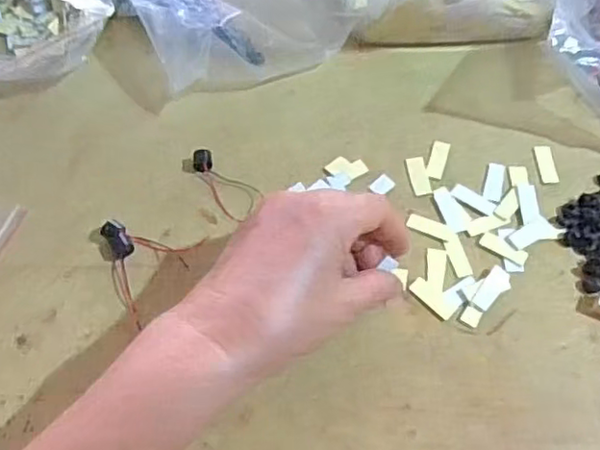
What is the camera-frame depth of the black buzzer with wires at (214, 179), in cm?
38.3
